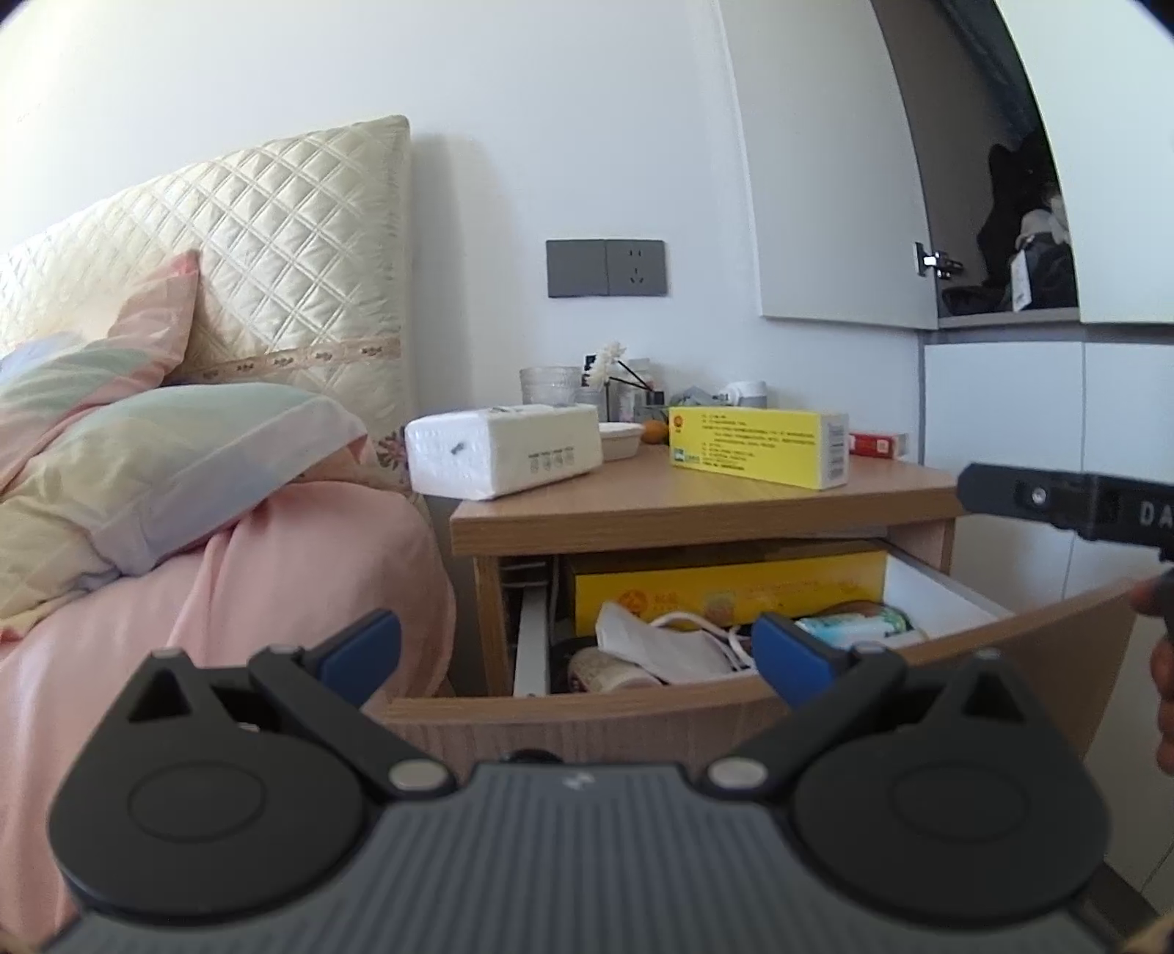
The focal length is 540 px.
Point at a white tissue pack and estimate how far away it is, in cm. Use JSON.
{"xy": [470, 455], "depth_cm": 36.6}
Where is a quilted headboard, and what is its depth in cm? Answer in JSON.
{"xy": [295, 227], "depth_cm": 55.7}
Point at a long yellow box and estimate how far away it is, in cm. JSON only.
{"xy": [739, 581], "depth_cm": 39.7}
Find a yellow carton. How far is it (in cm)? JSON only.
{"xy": [800, 448], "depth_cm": 35.9}
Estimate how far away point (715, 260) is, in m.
0.756
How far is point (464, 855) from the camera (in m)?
0.045
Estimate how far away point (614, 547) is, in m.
0.333
